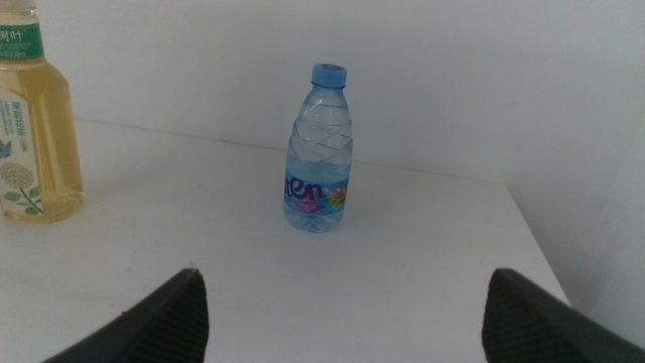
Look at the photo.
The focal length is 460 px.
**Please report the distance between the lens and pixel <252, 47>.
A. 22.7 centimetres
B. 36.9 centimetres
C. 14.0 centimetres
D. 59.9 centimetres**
D

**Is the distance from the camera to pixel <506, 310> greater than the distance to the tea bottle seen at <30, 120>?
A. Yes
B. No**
B

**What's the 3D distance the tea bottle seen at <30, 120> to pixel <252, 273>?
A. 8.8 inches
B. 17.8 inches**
A

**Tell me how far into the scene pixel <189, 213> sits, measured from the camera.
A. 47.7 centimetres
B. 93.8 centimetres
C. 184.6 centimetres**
A

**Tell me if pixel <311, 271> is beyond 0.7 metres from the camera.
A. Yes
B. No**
B

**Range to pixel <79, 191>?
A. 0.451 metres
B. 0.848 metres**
A

